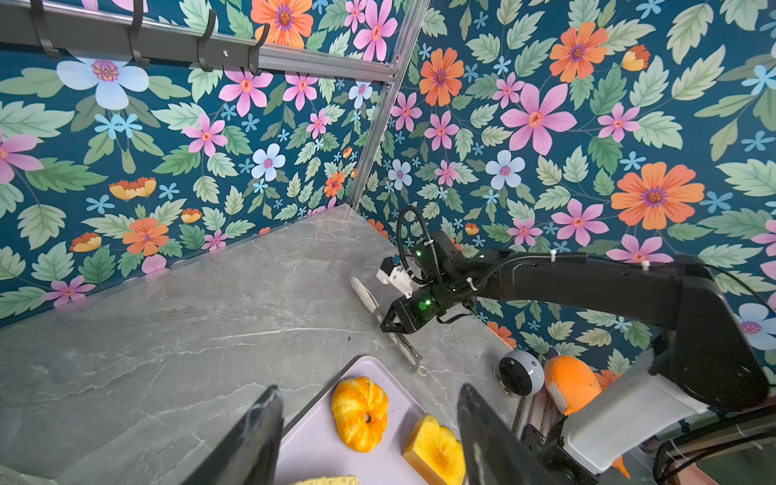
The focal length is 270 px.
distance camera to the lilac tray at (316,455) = 16.9 inches
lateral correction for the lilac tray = Left by 3.4 inches
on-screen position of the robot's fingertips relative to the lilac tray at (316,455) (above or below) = Above
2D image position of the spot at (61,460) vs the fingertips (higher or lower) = Lower
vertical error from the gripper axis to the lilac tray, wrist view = Down by 15.1 inches
